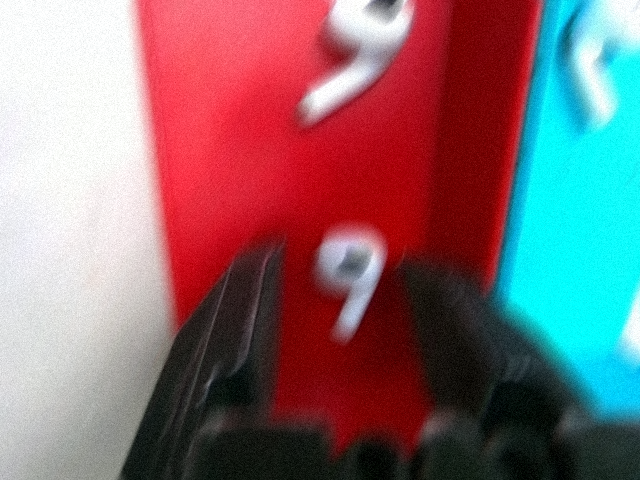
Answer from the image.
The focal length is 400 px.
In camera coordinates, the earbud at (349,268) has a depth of 9.6 centimetres.
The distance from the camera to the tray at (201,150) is 9.3 centimetres.
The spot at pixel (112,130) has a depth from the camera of 9.1 centimetres.
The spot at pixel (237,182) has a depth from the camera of 9.6 centimetres.
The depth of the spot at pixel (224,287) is 8.2 centimetres.
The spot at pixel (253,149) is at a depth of 9.4 centimetres.
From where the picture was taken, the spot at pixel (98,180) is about 9.4 centimetres away.
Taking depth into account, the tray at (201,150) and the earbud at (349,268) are 4.5 centimetres apart.
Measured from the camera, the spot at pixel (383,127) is 9.7 centimetres away.
